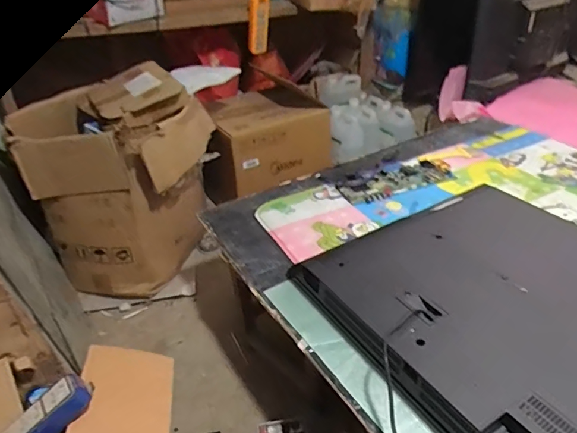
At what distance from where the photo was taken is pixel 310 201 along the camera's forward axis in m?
1.074

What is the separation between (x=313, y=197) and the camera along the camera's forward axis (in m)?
1.091

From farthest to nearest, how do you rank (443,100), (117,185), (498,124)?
(443,100), (498,124), (117,185)

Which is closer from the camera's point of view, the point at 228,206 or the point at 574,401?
the point at 574,401

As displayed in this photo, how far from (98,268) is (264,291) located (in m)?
0.536

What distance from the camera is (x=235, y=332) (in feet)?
3.564

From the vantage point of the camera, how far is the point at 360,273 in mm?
766

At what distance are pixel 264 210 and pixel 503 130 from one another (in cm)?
80.7

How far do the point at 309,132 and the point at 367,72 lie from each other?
57.3 cm

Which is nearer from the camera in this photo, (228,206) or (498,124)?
(228,206)

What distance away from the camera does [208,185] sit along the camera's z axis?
4.334 feet

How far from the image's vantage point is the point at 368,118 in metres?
1.742

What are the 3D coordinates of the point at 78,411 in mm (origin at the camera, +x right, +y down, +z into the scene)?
(-275, 256, 610)

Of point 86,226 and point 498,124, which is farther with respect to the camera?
point 498,124

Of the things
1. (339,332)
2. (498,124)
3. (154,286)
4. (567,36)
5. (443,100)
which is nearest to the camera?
(339,332)

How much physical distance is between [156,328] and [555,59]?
5.859ft

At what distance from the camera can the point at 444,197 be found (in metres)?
1.049

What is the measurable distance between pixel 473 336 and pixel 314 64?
1.411 metres

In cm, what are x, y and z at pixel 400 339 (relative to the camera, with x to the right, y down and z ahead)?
(16.1, 17.7, 65.0)

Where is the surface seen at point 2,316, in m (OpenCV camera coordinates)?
(-0.400, 0.140, 0.655)

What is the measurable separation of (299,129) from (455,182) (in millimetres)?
530

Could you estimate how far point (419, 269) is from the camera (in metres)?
0.767

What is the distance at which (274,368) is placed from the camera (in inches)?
37.43
